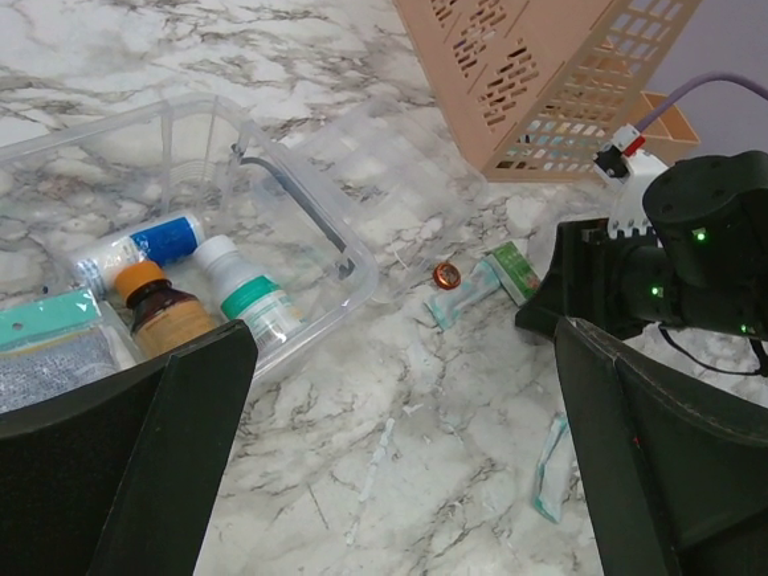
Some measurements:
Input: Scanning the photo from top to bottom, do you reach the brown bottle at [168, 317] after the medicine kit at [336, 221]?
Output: yes
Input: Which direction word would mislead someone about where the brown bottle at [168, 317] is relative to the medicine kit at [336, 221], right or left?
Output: right
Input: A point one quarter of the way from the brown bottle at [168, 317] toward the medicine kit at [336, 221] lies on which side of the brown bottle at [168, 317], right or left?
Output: right
